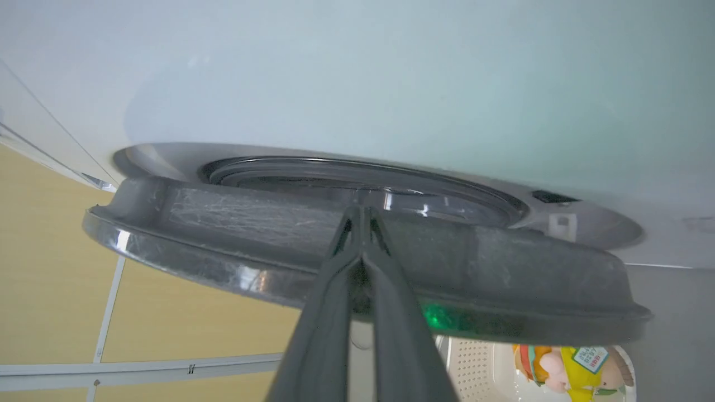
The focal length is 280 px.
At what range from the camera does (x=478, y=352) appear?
0.61 metres

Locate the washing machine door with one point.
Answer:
(234, 223)

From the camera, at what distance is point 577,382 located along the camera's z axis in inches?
16.45

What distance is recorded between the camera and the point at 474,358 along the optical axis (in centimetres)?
59.9

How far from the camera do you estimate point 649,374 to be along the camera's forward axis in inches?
16.26

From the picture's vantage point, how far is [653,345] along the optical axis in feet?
1.37

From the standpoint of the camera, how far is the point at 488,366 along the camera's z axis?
2.000 feet

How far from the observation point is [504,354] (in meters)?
0.59

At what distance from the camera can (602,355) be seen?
392 mm
